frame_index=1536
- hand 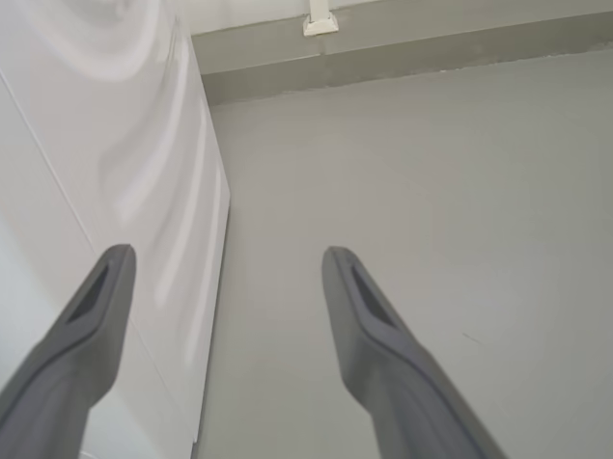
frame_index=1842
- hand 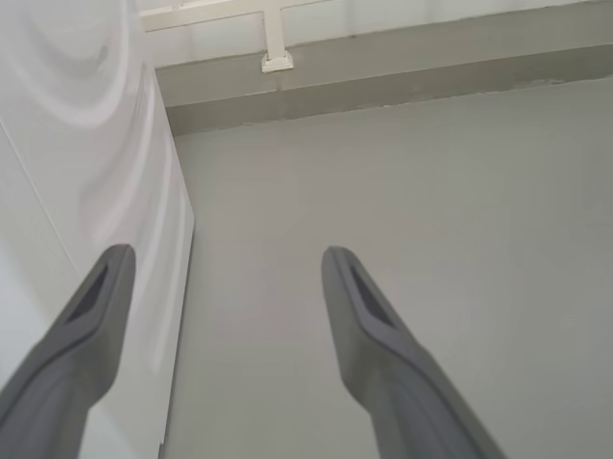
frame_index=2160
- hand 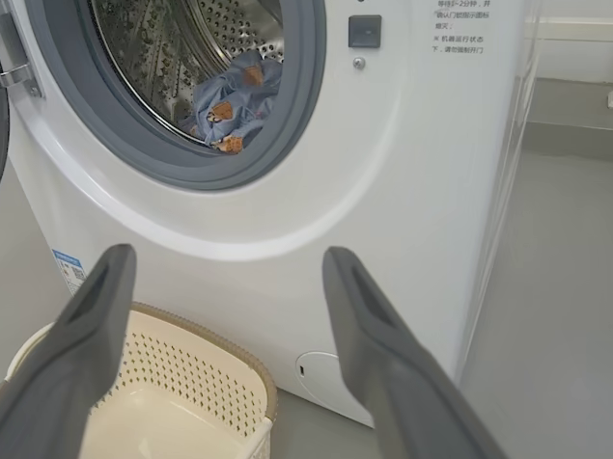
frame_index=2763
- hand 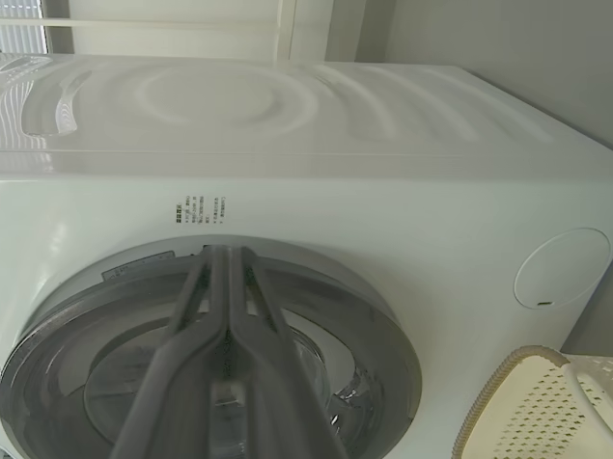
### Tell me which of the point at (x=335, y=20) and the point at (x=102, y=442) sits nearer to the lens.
From the camera's viewpoint, the closer of the point at (x=335, y=20) and the point at (x=102, y=442) is the point at (x=102, y=442).

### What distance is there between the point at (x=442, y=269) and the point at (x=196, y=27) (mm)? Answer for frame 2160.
The point at (x=196, y=27) lies at a distance from the point at (x=442, y=269) of about 620 millimetres.

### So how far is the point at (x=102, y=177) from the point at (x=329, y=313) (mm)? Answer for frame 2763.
The 3D distance between the point at (x=102, y=177) and the point at (x=329, y=313) comes to 250 millimetres.

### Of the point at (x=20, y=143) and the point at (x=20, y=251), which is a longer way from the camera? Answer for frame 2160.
Of the point at (x=20, y=143) and the point at (x=20, y=251), the more remote from the camera is the point at (x=20, y=251).

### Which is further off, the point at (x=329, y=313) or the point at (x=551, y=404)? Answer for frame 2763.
Of the point at (x=329, y=313) and the point at (x=551, y=404), the one farther from the camera is the point at (x=551, y=404).

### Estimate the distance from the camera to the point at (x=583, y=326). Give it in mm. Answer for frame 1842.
The point at (x=583, y=326) has a depth from the camera of 619 millimetres.

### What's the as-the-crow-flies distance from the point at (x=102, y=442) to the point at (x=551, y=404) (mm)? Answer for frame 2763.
The real-world distance between the point at (x=102, y=442) and the point at (x=551, y=404) is approximately 551 millimetres.

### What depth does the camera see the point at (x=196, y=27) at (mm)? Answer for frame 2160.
The z-distance from the camera to the point at (x=196, y=27) is 794 millimetres.

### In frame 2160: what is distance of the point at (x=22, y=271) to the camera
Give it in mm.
From where the picture was taken, the point at (x=22, y=271) is about 866 millimetres away.

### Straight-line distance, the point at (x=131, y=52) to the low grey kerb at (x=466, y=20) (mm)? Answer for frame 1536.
The segment joining the point at (x=131, y=52) and the low grey kerb at (x=466, y=20) has a length of 802 millimetres.

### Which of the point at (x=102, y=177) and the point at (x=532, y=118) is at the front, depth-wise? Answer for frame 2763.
Of the point at (x=102, y=177) and the point at (x=532, y=118), the shallower in depth is the point at (x=102, y=177).

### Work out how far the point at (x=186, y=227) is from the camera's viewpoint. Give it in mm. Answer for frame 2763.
The z-distance from the camera to the point at (x=186, y=227) is 445 millimetres.

